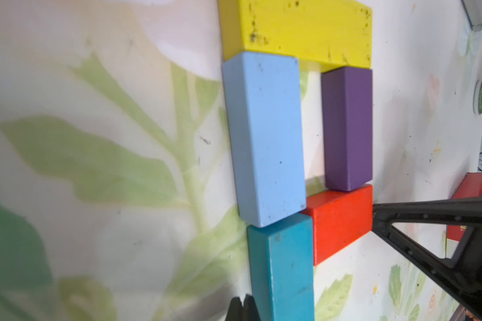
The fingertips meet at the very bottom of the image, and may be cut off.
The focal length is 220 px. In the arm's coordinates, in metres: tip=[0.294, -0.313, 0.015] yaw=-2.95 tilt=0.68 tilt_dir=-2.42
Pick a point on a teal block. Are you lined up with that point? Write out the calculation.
Teal block: pixel (284, 301)
Going straight down, the gripper lands at: (234, 299)
Gap right in the picture ≈ 0.019 m
Gap up in the picture ≈ -0.002 m
Picture right, in the arm's axes = (cos(yaw), sin(yaw)) = (cos(-2.95), sin(-2.95)) = (-0.982, -0.190)
Picture up, in the arm's axes = (-sin(yaw), cos(yaw)) = (0.190, -0.982)
Move = gap right × picture right + gap up × picture up = 0.019 × (-0.982, -0.190) + (-0.002) × (0.190, -0.982) = (-0.019, -0.002) m
New position = tip + move = (0.294, -0.313) + (-0.019, -0.002) = (0.275, -0.315) m
Distance to move = √((-0.019)² + (-0.002)²) = 0.019 m
Lined up (within 0.02 m)? 0.019 < 0.02, so yes
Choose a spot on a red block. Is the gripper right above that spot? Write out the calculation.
Red block: pixel (338, 223)
Going straight down, the gripper lands at: (234, 299)
Gap right in the picture ≈ 0.060 m
Gap up in the picture ≈ 0.026 m
Picture right, in the arm's axes = (cos(yaw), sin(yaw)) = (cos(-2.95), sin(-2.95)) = (-0.982, -0.190)
Picture up, in the arm's axes = (-sin(yaw), cos(yaw)) = (0.190, -0.982)
Move = gap right × picture right + gap up × picture up = 0.060 × (-0.982, -0.190) + 0.026 × (0.190, -0.982) = (-0.054, -0.037) m
New position = tip + move = (0.294, -0.313) + (-0.054, -0.037) = (0.240, -0.350) m
Distance to move = √((-0.054)² + (-0.037)²) = 0.065 m
Lined up (within 0.02 m)? 0.065 ≥ 0.02, so no
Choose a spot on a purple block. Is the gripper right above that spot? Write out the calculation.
Purple block: pixel (347, 128)
Going straight down, the gripper lands at: (234, 299)
Gap right in the picture ≈ 0.064 m
Gap up in the picture ≈ 0.074 m
Picture right, in the arm's axes = (cos(yaw), sin(yaw)) = (cos(-2.95), sin(-2.95)) = (-0.982, -0.190)
Picture up, in the arm's axes = (-sin(yaw), cos(yaw)) = (0.190, -0.982)
Move = gap right × picture right + gap up × picture up = 0.064 × (-0.982, -0.190) + 0.074 × (0.190, -0.982) = (-0.049, -0.085) m
New position = tip + move = (0.294, -0.313) + (-0.049, -0.085) = (0.245, -0.398) m
Distance to move = √((-0.049)² + (-0.085)²) = 0.098 m
Lined up (within 0.02 m)? 0.098 ≥ 0.02, so no
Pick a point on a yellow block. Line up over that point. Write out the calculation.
Yellow block: pixel (297, 29)
Going straight down, the gripper lands at: (234, 299)
Gap right in the picture ≈ 0.024 m
Gap up in the picture ≈ 0.108 m
Picture right, in the arm's axes = (cos(yaw), sin(yaw)) = (cos(-2.95), sin(-2.95)) = (-0.982, -0.190)
Picture up, in the arm's axes = (-sin(yaw), cos(yaw)) = (0.190, -0.982)
Move = gap right × picture right + gap up × picture up = 0.024 × (-0.982, -0.190) + 0.108 × (0.190, -0.982) = (-0.003, -0.111) m
New position = tip + move = (0.294, -0.313) + (-0.003, -0.111) = (0.291, -0.424) m
Distance to move = √((-0.003)² + (-0.111)²) = 0.111 m
Lined up to begin with (within 0.02 m)? 0.111 ≥ 0.02, so no
